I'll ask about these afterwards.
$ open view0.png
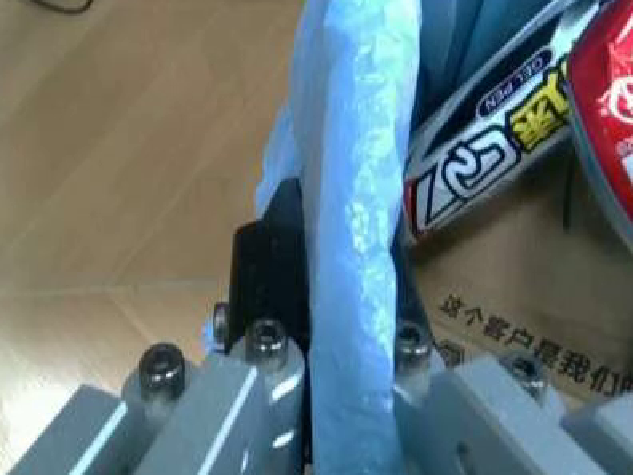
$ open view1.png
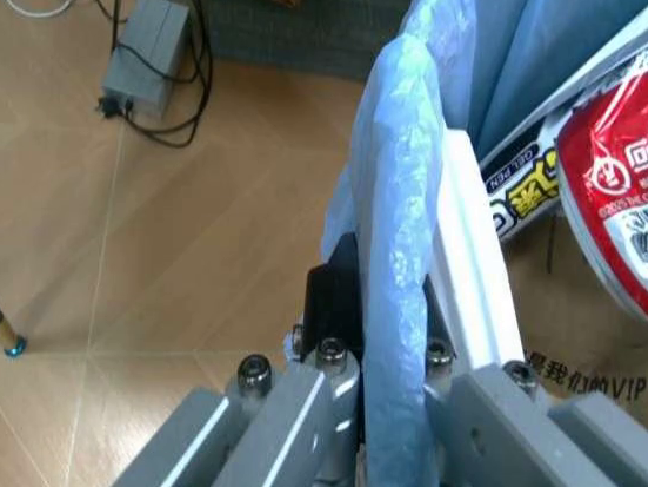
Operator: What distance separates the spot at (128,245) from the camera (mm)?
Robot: 806 mm.
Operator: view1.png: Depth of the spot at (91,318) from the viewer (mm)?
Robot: 746 mm.
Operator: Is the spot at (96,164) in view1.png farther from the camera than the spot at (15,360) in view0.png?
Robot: Yep.
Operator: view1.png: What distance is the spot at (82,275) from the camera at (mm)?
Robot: 768 mm.
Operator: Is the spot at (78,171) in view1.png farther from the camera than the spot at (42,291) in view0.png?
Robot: Yep.
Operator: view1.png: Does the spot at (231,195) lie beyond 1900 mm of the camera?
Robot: Nope.
